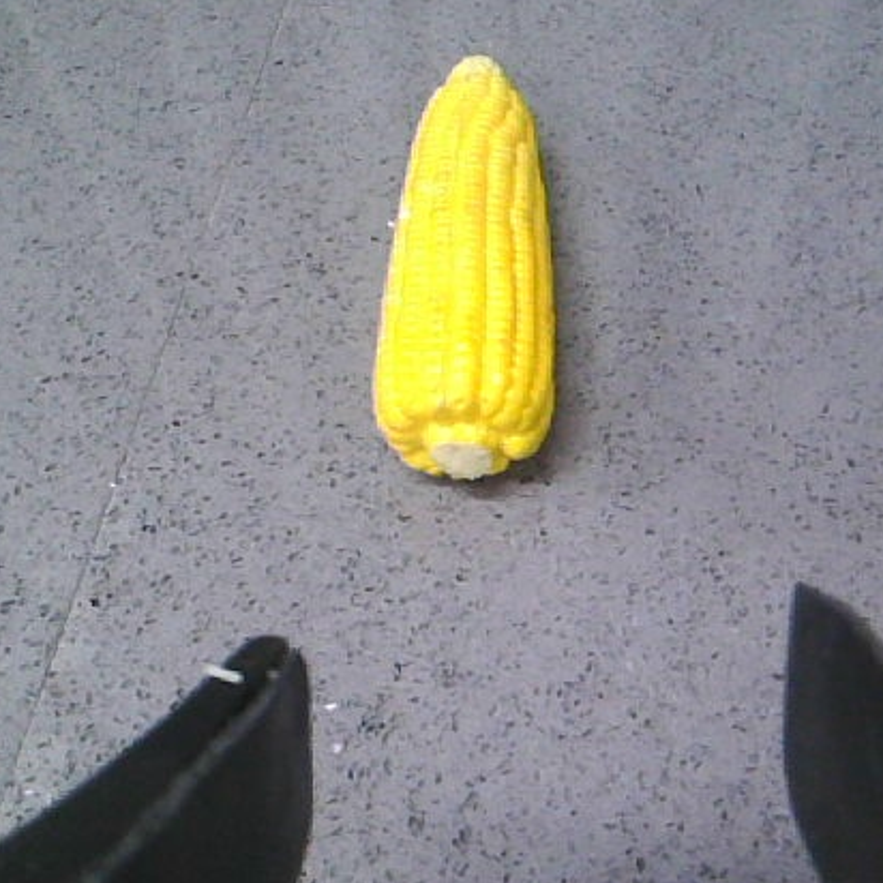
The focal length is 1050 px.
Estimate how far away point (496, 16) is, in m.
0.462
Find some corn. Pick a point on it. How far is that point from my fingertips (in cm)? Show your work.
Where the fingertips would meet: at (560, 706), depth ≈ 11.7 cm
Corn: at (466, 333), depth ≈ 28.4 cm
Forward = object depth - fingertip depth = 28.4 - 11.7 = 16.7 cm
Right of the fingertips ≈ -2.1 cm
Down from the fingertips ≈ -5.4 cm
Total distance = √(forward² + right² + down²) = √(16.7² + (-2.1)² + (-5.4)²) = 17.7 cm
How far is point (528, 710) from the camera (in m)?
0.267
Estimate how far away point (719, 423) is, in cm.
32.6
